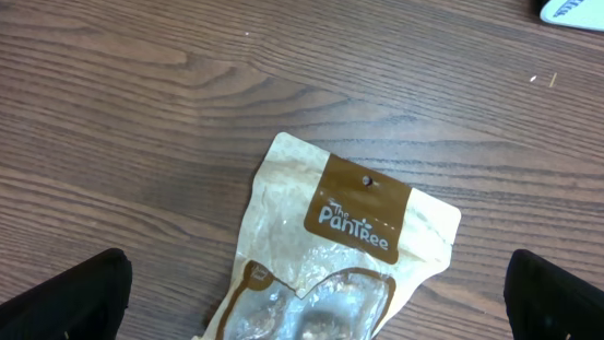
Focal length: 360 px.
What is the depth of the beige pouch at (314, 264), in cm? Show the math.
Real size ≈ 13.3 cm
Edges: (240, 236), (407, 299)
Size in the image = √((407 − 240)² + (299 − 236)²) = 178 px
Distance from the camera = focal length × real size / size in the image = 360 × 13.3 / 178 = 26.9 cm
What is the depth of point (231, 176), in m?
0.278
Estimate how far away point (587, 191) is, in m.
0.285
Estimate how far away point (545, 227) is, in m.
0.282
